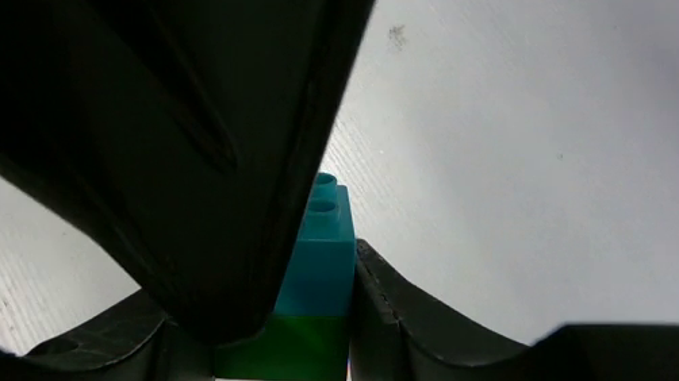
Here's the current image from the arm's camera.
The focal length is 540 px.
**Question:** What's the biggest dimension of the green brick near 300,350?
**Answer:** Approximately 0.028 meters

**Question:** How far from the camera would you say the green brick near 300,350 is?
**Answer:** Approximately 0.124 meters

